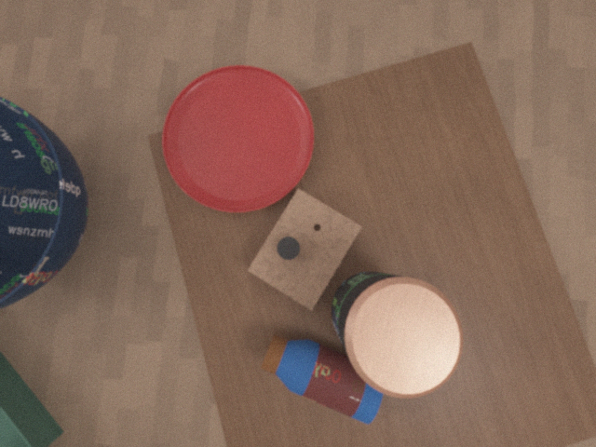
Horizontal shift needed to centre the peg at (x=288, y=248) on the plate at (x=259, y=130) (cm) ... 12
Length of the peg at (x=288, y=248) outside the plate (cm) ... 1
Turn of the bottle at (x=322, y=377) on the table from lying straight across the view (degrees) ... 22
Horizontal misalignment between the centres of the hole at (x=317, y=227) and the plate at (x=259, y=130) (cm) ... 12
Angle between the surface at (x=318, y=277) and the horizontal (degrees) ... 0
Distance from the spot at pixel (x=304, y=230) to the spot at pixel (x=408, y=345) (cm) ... 13
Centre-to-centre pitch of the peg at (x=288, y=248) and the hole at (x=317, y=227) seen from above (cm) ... 3
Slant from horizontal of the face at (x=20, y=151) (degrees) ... 49
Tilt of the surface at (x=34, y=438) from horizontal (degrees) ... 90
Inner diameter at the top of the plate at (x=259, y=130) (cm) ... 15
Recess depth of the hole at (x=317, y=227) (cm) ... 1
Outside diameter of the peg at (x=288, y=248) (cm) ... 2
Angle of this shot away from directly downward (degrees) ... 6
